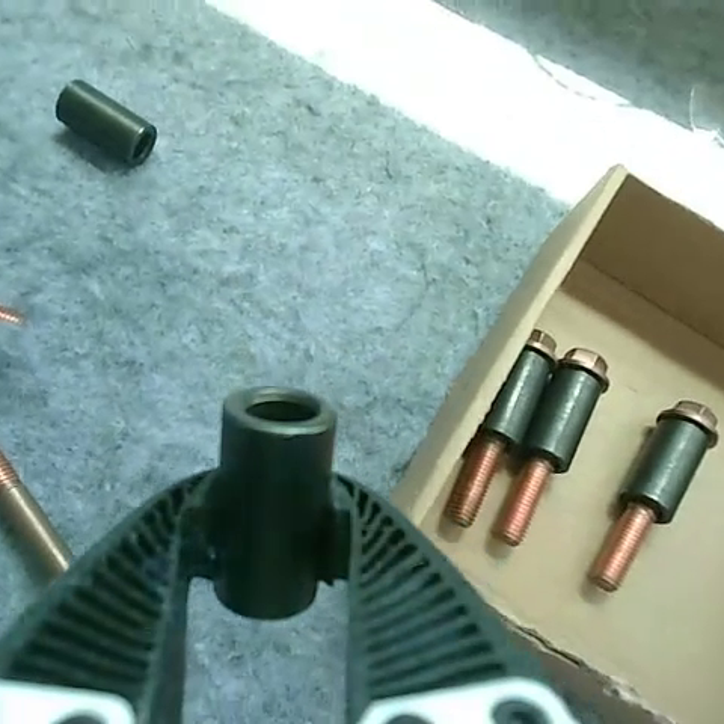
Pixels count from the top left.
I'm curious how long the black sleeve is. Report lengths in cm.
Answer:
approx. 3.9 cm
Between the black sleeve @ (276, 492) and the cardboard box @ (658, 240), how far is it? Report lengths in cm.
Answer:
approx. 20.7 cm
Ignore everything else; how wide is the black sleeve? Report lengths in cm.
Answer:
approx. 2.1 cm
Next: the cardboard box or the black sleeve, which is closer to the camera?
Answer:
the black sleeve
